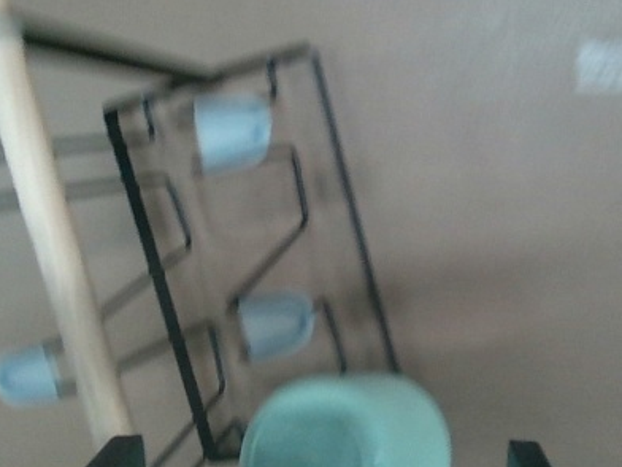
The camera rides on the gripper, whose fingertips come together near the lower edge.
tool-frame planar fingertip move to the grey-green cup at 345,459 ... right: 0.1 cm, down: 3.5 cm
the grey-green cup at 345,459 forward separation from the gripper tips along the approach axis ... 6.5 cm
